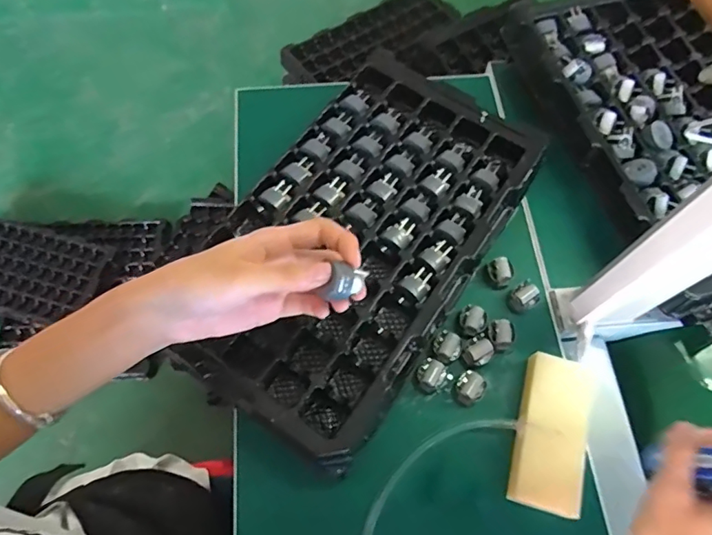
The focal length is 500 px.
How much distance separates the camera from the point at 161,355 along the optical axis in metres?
1.195

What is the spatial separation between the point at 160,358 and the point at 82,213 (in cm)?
55.0

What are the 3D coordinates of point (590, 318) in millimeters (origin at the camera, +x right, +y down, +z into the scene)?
(208, 45, 447)

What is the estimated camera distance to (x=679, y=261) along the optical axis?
333 millimetres

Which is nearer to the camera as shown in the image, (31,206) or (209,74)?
(31,206)

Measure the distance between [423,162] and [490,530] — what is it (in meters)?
0.321

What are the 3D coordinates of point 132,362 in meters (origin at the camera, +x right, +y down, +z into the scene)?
(-0.148, 0.063, 0.334)

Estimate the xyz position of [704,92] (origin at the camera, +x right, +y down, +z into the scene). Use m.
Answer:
(0.355, -0.178, 0.513)

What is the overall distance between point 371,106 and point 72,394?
35.9cm

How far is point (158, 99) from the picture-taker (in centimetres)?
155.3

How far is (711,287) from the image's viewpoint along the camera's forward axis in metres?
0.410

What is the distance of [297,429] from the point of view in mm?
365

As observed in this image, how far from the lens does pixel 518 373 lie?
453mm

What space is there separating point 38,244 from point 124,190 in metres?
0.270

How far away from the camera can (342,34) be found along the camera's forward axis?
1.015 m

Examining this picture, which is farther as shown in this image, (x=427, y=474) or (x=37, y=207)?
(x=37, y=207)

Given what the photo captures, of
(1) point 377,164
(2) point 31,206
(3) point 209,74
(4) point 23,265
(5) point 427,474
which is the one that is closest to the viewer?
(5) point 427,474

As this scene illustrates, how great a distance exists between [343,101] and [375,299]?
21.1 cm

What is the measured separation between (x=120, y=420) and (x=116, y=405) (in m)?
0.037

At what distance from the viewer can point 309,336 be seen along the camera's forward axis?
1.359 ft

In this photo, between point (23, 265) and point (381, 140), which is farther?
point (23, 265)

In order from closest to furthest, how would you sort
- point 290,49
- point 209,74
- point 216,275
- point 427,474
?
point 216,275
point 427,474
point 290,49
point 209,74

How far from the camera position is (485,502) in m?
0.415
